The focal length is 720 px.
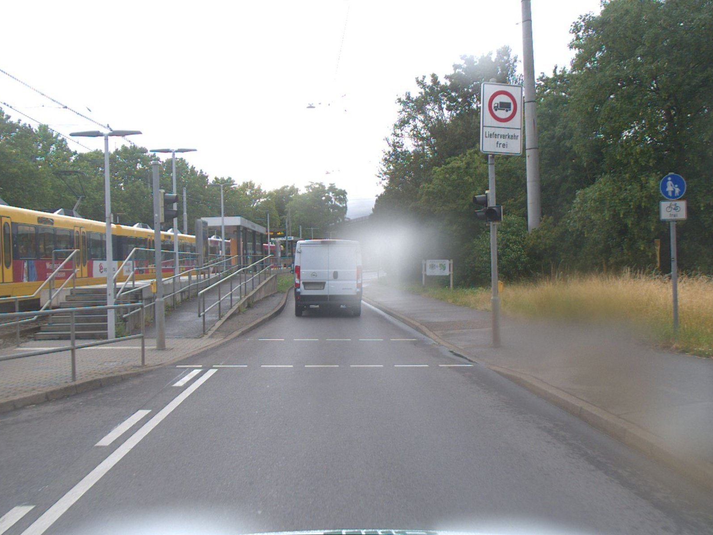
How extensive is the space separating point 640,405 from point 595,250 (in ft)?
67.0

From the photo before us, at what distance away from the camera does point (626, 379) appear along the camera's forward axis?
855 cm

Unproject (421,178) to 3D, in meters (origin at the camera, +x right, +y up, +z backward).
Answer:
(3.67, 4.77, -40.51)

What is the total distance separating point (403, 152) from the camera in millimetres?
42515

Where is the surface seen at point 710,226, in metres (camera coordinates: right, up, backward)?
(11.88, 1.33, -24.35)

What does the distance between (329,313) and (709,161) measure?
14.3 metres

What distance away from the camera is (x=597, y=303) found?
14.7m

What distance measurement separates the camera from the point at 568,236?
1093 inches

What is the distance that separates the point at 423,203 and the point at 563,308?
20.2 m

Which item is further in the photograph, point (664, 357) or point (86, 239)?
point (86, 239)

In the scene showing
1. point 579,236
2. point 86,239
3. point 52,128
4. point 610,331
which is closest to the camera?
point 610,331

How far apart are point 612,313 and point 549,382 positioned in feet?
20.1

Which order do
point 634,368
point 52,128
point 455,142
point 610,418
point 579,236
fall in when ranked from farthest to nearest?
1. point 52,128
2. point 455,142
3. point 579,236
4. point 634,368
5. point 610,418

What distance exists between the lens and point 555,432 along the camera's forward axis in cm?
641

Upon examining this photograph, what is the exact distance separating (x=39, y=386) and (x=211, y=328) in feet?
25.1

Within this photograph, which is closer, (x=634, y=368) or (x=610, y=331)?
(x=634, y=368)

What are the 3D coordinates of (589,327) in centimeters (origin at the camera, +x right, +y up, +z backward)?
(462, -112, -1437)

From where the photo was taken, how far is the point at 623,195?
2449 centimetres

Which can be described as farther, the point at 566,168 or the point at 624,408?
the point at 566,168

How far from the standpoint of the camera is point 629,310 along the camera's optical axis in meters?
13.4

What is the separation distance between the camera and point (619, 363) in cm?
1001

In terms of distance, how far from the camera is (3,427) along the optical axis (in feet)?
21.3

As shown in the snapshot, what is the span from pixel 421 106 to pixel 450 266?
13450 mm
